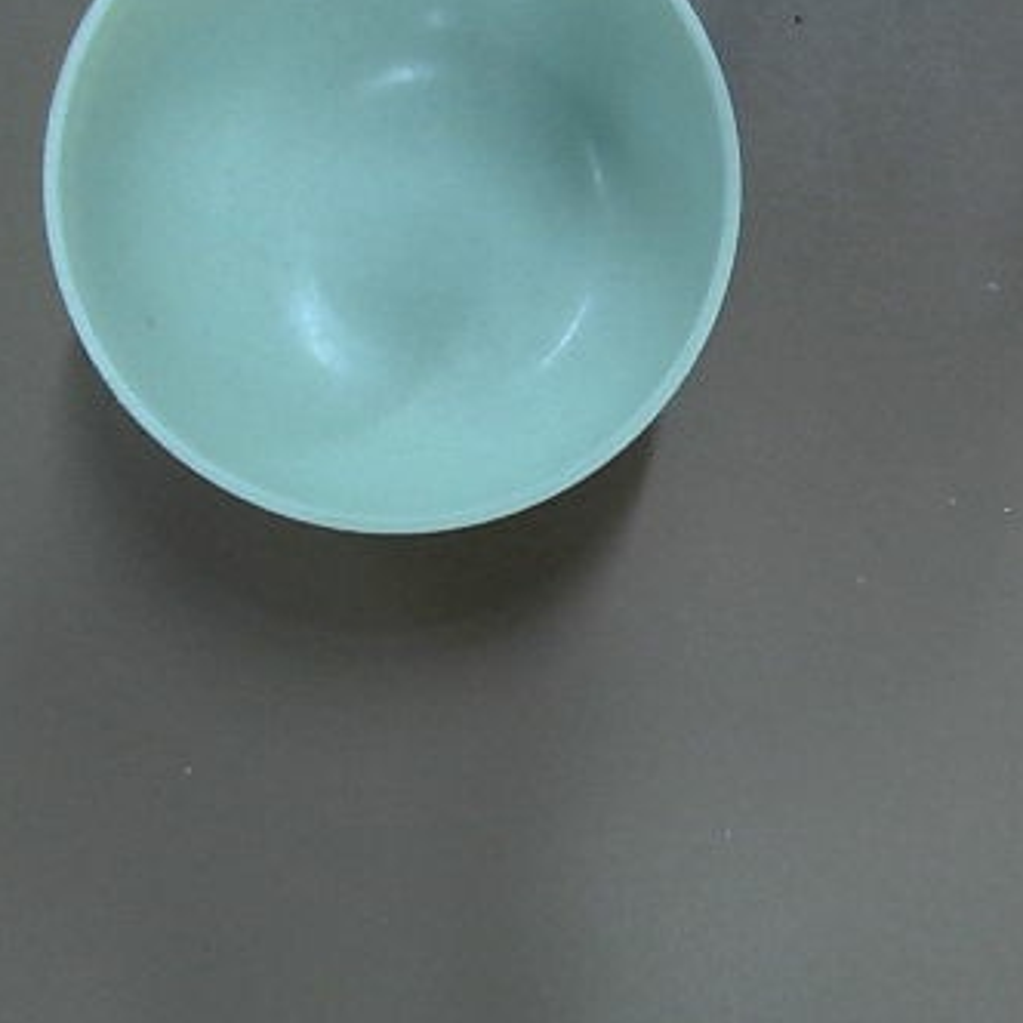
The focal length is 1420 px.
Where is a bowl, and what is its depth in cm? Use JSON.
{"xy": [395, 155], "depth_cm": 32.7}
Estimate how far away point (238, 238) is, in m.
0.320
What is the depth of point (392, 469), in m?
0.306
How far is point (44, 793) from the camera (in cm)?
33.1
